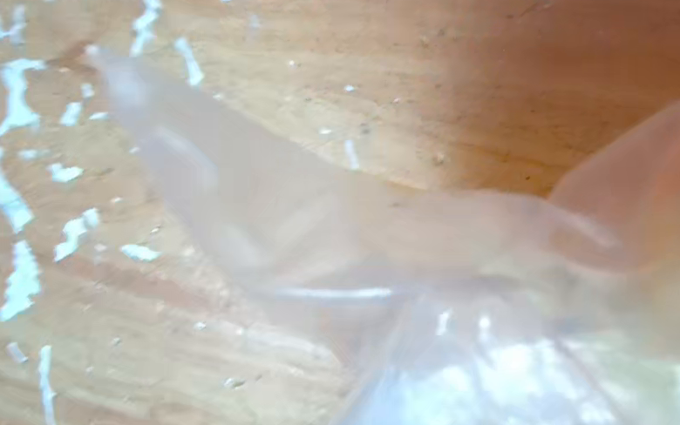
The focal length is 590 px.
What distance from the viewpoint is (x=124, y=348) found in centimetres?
25.0

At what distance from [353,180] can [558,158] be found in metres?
0.065

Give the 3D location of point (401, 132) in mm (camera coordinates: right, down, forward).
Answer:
(20, -23, 179)

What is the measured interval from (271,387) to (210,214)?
6.3cm

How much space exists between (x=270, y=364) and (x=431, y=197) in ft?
0.287

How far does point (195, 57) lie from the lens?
0.672 feet

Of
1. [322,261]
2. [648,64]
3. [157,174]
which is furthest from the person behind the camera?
[157,174]

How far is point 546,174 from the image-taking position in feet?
0.535

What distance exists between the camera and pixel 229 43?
198mm

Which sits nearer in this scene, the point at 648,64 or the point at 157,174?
the point at 648,64

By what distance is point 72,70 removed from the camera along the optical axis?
0.229 metres

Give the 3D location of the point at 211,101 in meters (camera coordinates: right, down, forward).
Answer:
(-0.041, -0.035, 0.206)

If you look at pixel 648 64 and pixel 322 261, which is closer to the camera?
pixel 648 64

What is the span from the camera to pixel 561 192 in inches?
6.37

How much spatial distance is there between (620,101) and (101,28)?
0.175 metres

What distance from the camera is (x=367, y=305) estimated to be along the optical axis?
19.8 cm

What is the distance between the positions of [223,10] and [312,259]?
0.081 meters

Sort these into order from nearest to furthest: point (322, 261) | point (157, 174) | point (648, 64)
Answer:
point (648, 64), point (322, 261), point (157, 174)

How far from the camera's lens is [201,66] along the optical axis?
205 millimetres

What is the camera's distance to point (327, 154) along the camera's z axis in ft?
0.630

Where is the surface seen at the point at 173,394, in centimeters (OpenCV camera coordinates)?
(-6.3, 6.7, 24.5)
